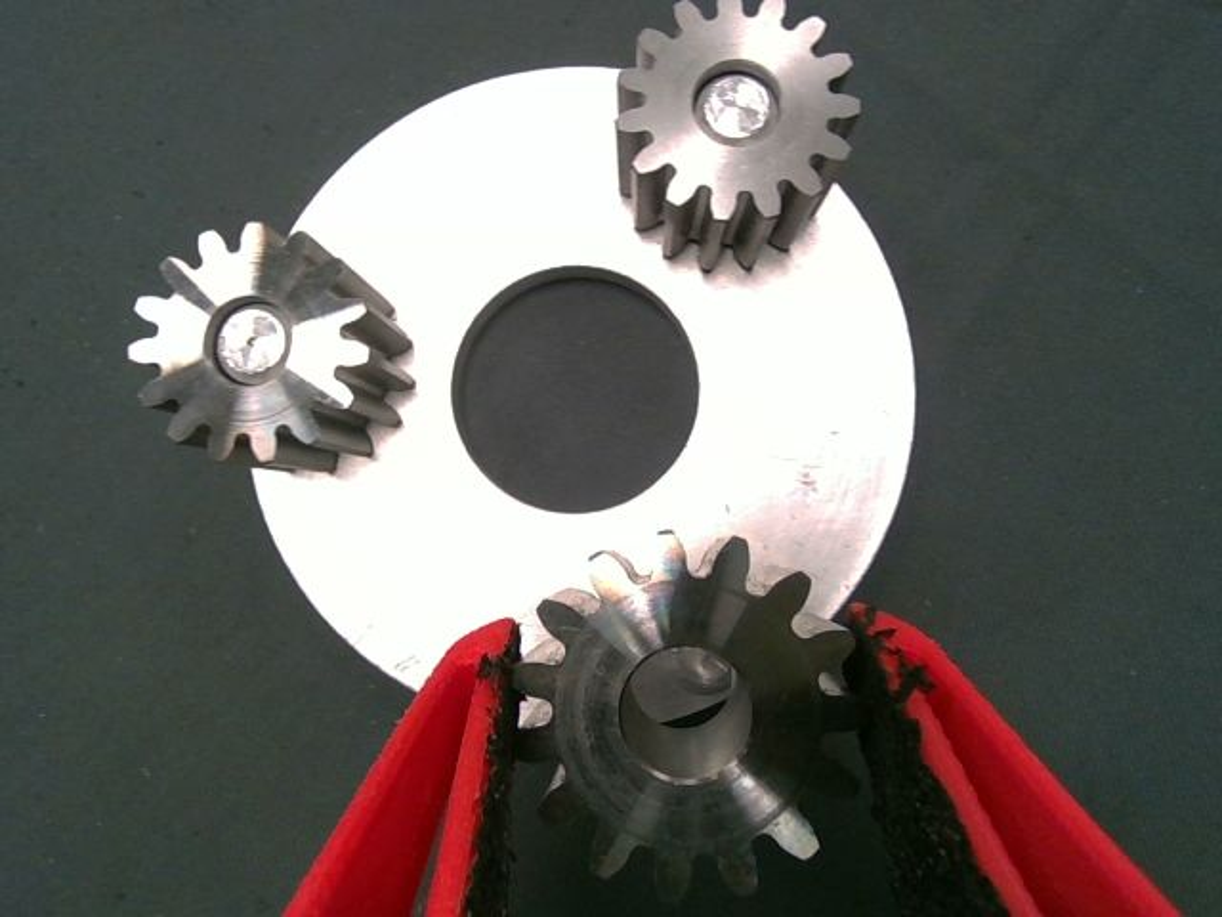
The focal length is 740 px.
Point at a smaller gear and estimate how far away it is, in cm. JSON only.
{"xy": [273, 344], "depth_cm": 12.9}
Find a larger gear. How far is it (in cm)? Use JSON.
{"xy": [684, 778], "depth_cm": 8.3}
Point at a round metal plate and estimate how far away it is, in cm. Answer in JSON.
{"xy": [489, 190], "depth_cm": 15.6}
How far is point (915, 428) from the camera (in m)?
0.16
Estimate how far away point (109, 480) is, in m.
0.16
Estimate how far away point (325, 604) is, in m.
0.15
